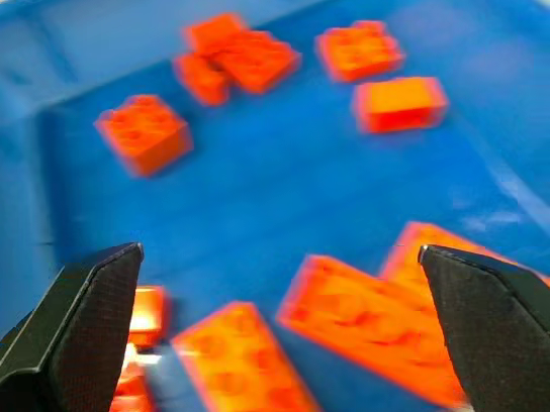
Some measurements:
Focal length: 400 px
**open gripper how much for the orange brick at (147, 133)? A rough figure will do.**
About 0.03 m

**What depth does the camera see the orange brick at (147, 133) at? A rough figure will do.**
About 0.20 m

